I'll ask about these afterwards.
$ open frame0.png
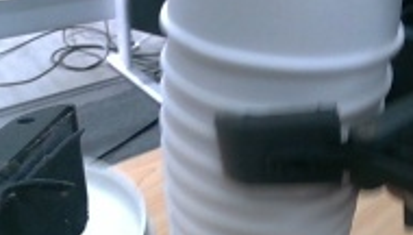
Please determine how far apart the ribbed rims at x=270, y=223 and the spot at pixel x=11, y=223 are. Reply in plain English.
My estimate is 4.7 inches.
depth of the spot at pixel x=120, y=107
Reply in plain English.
Roughly 76.4 inches.
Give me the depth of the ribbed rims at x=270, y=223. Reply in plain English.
7.0 inches from the camera.
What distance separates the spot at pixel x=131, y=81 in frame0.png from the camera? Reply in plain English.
I'd estimate 83.3 inches.
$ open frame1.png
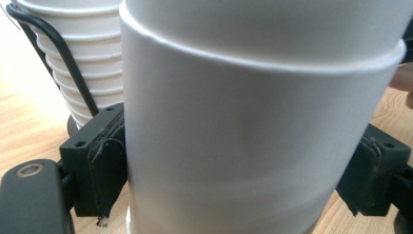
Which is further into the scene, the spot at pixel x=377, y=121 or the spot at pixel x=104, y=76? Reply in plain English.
That's the spot at pixel x=377, y=121.
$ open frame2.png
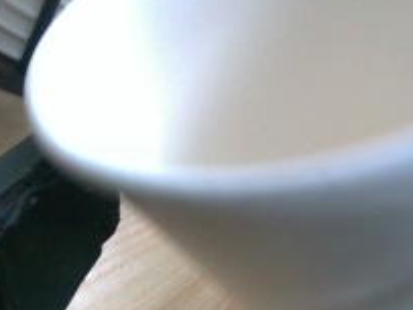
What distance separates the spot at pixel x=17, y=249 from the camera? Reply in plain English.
About 2.9 inches.
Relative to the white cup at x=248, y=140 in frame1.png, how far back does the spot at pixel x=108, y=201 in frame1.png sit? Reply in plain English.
Close to 1.1 inches.
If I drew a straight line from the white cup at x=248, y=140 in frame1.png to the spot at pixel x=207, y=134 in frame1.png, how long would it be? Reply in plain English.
Close to 0.4 inches.
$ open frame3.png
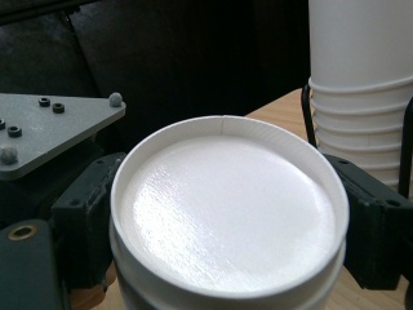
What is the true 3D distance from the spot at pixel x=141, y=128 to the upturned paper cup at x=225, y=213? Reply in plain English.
Estimated: 47.2 inches.
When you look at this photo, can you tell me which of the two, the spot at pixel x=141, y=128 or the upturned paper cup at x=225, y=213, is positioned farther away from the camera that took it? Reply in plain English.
The spot at pixel x=141, y=128, I'd say.
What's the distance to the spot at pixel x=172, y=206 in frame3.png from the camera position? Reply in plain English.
Approximately 2.8 inches.
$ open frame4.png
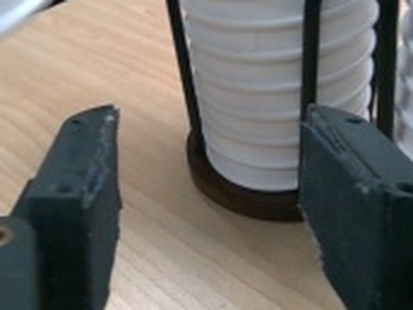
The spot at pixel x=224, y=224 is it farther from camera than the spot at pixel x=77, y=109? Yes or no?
no
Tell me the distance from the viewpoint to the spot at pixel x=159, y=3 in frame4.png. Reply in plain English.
About 19.3 inches from the camera.
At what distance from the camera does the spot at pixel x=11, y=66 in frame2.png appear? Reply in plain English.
I'd say 10.0 inches.
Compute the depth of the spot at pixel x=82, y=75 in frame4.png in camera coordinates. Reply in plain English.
The spot at pixel x=82, y=75 in frame4.png sits about 15.7 inches away.
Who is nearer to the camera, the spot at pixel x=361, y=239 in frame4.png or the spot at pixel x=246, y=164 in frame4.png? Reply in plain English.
Pretty sure it's the spot at pixel x=361, y=239 in frame4.png.
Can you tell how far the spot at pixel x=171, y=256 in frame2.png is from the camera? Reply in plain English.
9.4 inches.
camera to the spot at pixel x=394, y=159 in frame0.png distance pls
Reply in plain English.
Roughly 5.9 inches.
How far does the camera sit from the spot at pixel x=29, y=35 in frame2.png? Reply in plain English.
9.5 inches from the camera.
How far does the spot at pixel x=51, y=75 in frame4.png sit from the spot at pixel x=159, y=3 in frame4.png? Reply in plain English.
5.6 inches
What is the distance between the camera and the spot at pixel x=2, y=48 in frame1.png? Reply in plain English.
Somewhere near 14.4 inches.
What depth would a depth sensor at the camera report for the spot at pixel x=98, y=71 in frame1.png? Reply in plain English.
The depth is 6.6 inches.
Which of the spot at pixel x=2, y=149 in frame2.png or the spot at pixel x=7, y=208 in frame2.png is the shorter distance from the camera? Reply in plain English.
That's the spot at pixel x=7, y=208 in frame2.png.
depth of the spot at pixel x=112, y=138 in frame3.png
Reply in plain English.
The depth is 46.6 inches.
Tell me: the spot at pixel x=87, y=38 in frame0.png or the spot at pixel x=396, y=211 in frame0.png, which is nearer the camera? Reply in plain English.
The spot at pixel x=396, y=211 in frame0.png, it seems.
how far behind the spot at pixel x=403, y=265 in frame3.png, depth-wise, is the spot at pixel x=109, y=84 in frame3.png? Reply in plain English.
It's 41.4 inches farther away.
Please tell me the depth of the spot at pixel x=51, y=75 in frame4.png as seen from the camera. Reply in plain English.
Close to 15.9 inches.
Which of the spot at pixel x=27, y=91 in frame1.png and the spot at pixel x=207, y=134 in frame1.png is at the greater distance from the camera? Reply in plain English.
The farther one is the spot at pixel x=27, y=91 in frame1.png.
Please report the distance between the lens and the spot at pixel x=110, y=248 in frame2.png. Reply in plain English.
Roughly 8.7 inches from the viewpoint.
